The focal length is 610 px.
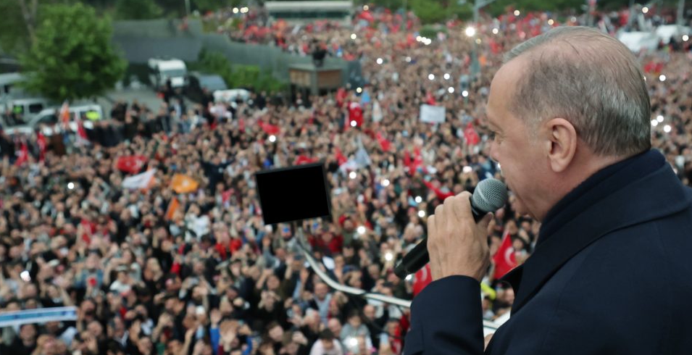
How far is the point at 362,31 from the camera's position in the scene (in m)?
37.5

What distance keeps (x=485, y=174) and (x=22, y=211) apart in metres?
7.95

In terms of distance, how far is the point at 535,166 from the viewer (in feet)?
3.78

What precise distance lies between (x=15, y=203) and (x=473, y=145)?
28.2 ft

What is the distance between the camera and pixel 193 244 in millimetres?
8289

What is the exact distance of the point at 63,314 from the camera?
591cm

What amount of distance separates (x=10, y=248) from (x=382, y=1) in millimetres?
53976

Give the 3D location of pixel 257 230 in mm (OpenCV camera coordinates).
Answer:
(-1261, 758, 8747)

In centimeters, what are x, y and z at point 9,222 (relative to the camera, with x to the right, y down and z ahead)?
(-539, 71, 972)

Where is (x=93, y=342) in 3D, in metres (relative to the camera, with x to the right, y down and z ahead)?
(-2.26, 1.47, 5.48)

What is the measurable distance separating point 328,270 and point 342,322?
3.98ft

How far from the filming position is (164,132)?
17199 millimetres

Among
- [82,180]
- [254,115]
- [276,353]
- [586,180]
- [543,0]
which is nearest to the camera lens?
[586,180]

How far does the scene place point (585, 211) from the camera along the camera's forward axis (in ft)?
3.56

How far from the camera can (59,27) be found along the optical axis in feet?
91.9

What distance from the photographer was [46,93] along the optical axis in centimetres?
2816

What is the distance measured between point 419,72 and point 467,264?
74.4 feet

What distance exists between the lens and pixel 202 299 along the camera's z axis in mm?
6402

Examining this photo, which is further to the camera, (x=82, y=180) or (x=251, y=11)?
(x=251, y=11)

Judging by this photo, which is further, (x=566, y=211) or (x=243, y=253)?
(x=243, y=253)

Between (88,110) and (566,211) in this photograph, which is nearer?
(566,211)

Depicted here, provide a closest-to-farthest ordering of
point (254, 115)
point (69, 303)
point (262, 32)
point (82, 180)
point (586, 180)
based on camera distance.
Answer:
point (586, 180) < point (69, 303) < point (82, 180) < point (254, 115) < point (262, 32)

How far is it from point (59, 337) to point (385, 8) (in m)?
53.3
